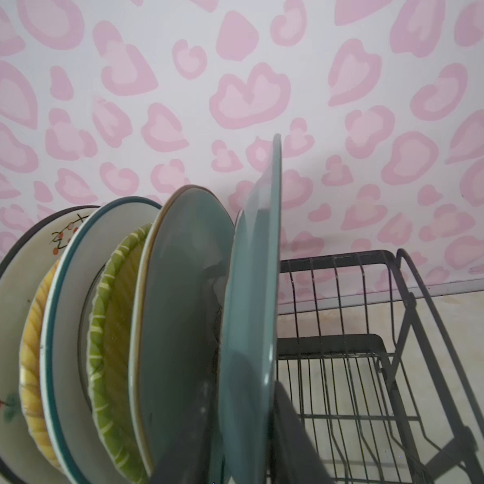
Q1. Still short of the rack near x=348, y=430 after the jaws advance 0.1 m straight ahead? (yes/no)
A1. Yes.

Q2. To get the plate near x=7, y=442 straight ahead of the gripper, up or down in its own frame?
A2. Down.

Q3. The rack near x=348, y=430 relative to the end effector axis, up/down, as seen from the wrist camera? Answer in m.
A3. 0.301 m down.

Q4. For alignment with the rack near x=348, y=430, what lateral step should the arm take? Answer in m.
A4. 0.158 m to the right.

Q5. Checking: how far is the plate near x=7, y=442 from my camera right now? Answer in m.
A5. About 0.142 m.

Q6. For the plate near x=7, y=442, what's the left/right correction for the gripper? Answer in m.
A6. 0.120 m to the left.

